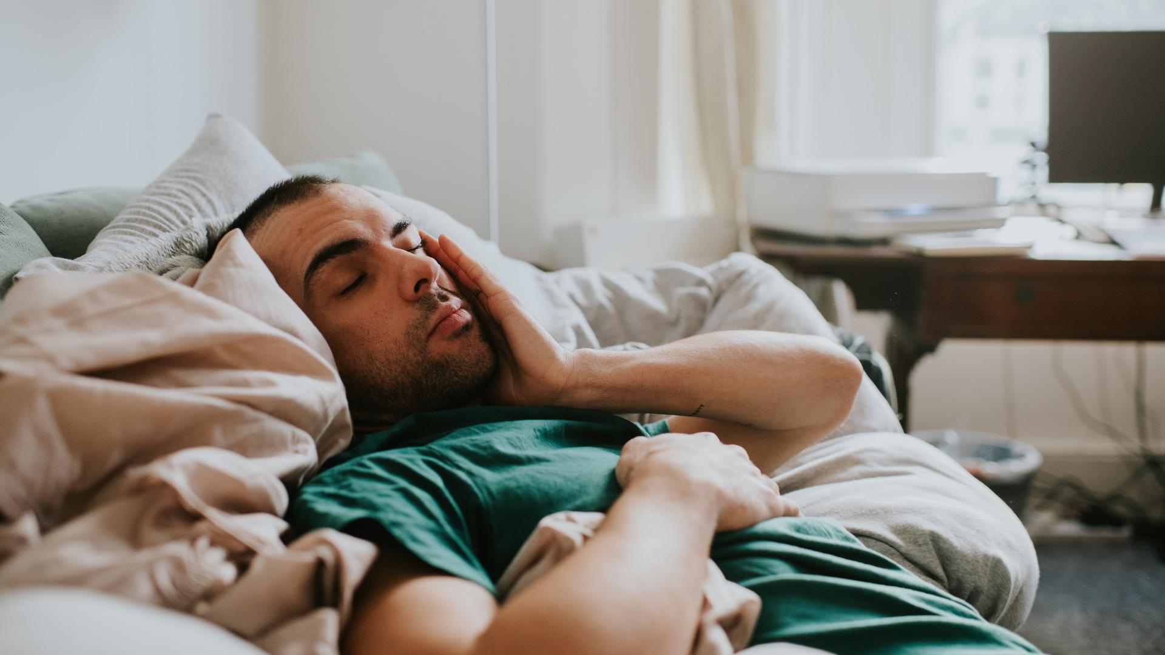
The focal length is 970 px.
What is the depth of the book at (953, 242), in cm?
200.0
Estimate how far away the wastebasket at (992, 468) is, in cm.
246.7
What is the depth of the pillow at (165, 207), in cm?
119.8
